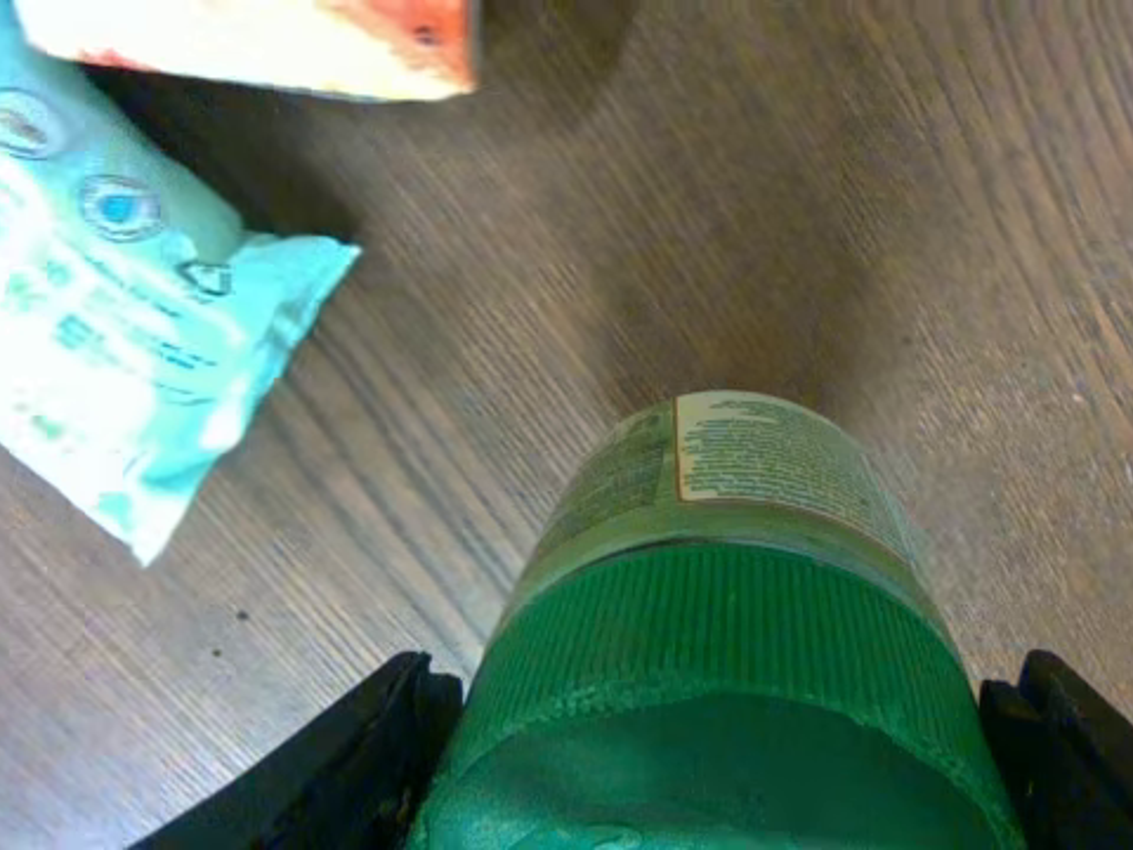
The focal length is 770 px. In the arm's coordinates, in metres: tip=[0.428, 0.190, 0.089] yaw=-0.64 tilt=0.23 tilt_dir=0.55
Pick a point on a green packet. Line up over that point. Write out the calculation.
Green packet: pixel (126, 310)
Where the gripper would land: (650, 480)
Offset right in the image ≈ -0.096 m
Offset up in the image ≈ 0.043 m
Image right, in the arm's axes = (cos(yaw), sin(yaw)) = (cos(-0.64), sin(-0.64)) = (0.802, -0.597)
Image up, in the arm's axes = (-sin(yaw), cos(yaw)) = (0.597, 0.802)
Move = offset right · image right + offset up · image up = -0.096 · (0.802, -0.597) + 0.043 · (0.597, 0.802) = (-0.051, 0.092) m
Target = tip + move = (0.428, 0.190) + (-0.051, 0.092) = (0.377, 0.282) m
Distance to move = √((-0.051)² + 0.092²) = 0.105 m
Already lined up (within 0.02 m)? 0.105 ≥ 0.02, so no
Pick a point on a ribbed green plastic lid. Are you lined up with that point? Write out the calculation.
Ribbed green plastic lid: pixel (723, 700)
Where the gripper would land: (650, 480)
Offset right in the image ≈ 0.002 m
Offset up in the image ≈ 0.018 m, after correcting for the viewing angle (in raw pixels, the point is below the landing spot)
Image right, in the arm's axes = (cos(yaw), sin(yaw)) = (cos(-0.64), sin(-0.64)) = (0.802, -0.597)
Image up, in the arm's axes = (-sin(yaw), cos(yaw)) = (0.597, 0.802)
Move = offset right · image right + offset up · image up = 0.002 · (0.802, -0.597) + 0.018 · (0.597, 0.802) = (0.012, 0.013) m
Target = tip + move = (0.428, 0.190) + (0.012, 0.013) = (0.440, 0.203) m
Distance to move = √(0.012² + 0.013²) = 0.018 m
Lined up (within 0.02 m)? 0.018 < 0.02, so yes
